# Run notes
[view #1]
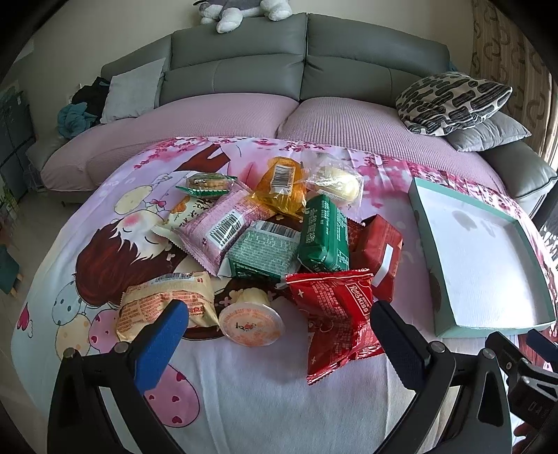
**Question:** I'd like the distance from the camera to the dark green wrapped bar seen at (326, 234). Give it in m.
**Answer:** 0.169 m.

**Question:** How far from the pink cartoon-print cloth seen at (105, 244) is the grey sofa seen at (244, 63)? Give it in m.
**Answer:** 1.009 m.

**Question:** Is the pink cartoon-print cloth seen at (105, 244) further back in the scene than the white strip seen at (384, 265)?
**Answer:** Yes.

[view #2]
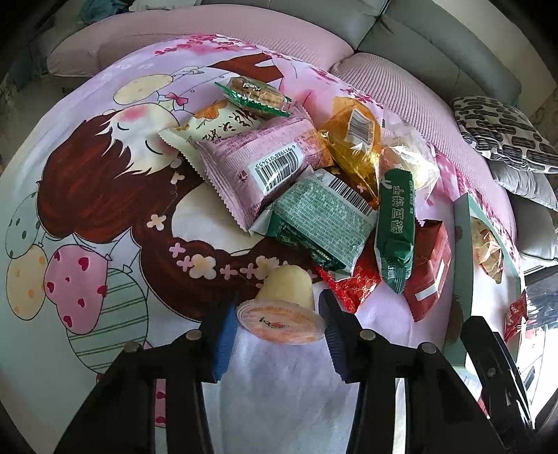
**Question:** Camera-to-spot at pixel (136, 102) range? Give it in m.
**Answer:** 0.143 m.

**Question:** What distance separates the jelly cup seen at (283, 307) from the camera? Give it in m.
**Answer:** 0.094 m.

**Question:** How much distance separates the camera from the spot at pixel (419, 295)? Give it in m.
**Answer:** 0.143 m.

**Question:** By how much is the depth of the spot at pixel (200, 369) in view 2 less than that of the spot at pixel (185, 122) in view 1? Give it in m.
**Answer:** 0.477 m.

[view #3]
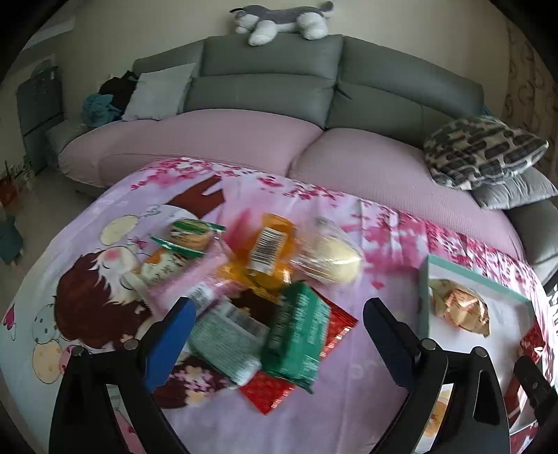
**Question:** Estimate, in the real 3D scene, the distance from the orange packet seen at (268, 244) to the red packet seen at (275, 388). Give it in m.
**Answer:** 0.133 m.

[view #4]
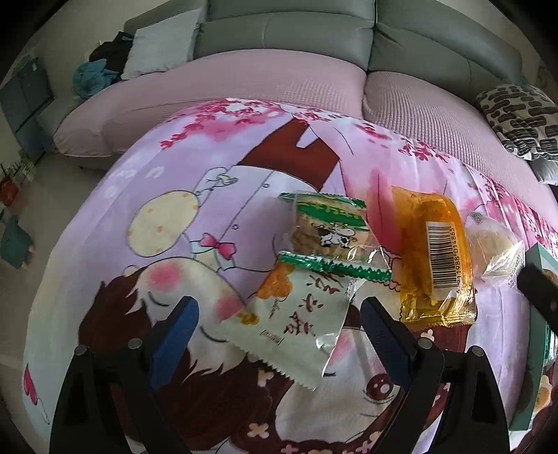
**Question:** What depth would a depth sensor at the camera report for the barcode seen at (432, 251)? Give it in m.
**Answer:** 0.113 m.

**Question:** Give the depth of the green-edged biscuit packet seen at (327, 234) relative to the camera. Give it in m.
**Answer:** 0.117 m.

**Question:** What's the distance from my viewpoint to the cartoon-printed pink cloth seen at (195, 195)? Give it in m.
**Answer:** 0.165 m.

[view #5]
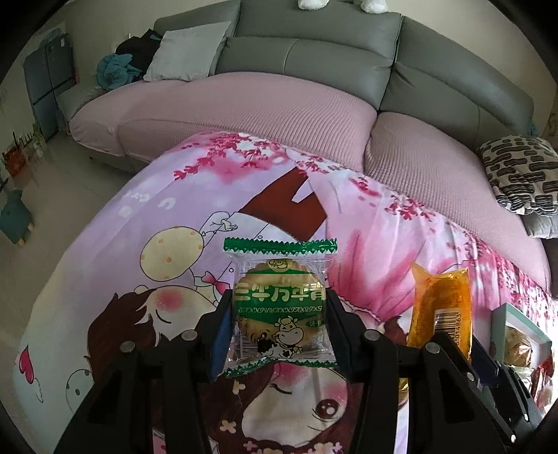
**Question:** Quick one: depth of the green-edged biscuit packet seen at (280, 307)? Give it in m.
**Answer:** 0.102 m.

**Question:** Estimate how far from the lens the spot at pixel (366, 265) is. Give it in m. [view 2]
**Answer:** 0.144 m.

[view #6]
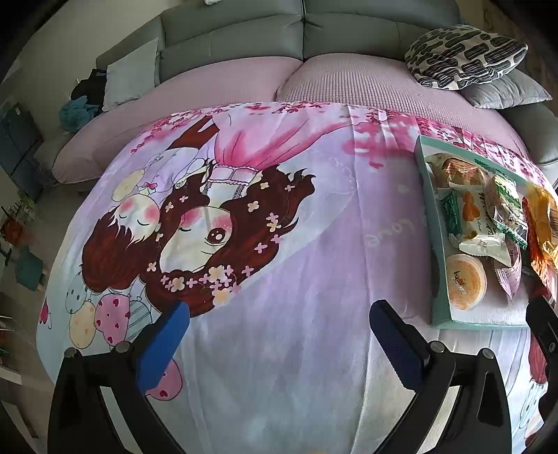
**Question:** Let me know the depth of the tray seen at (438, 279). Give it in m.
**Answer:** 0.137 m.

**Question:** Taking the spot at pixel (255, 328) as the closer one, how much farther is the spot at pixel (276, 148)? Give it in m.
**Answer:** 0.106 m.

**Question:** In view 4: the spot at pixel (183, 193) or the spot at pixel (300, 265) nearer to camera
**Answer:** The spot at pixel (300, 265).

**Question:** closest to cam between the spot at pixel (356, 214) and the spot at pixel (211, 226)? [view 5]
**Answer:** The spot at pixel (211, 226).

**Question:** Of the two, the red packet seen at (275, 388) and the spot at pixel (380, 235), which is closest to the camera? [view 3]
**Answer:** The red packet seen at (275, 388).

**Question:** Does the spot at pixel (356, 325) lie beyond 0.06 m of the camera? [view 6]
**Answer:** Yes.

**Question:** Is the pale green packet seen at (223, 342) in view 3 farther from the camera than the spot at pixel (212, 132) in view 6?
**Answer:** No.

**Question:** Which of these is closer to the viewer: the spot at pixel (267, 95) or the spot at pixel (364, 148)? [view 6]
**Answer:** The spot at pixel (364, 148).

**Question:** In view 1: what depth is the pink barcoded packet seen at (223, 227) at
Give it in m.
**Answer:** 0.200 m.

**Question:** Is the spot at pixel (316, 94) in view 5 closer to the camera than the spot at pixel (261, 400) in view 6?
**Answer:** No.

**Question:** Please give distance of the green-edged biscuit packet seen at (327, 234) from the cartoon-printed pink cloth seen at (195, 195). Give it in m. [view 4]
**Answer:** 0.112 m.

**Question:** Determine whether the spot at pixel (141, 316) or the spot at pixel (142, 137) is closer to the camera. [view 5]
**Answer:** The spot at pixel (141, 316).

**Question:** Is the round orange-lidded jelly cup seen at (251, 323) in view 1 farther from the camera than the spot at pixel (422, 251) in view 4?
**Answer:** Yes.

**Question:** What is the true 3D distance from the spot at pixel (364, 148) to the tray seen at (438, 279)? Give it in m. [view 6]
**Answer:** 0.187 m.

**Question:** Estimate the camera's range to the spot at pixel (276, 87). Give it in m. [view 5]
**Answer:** 0.550 m.

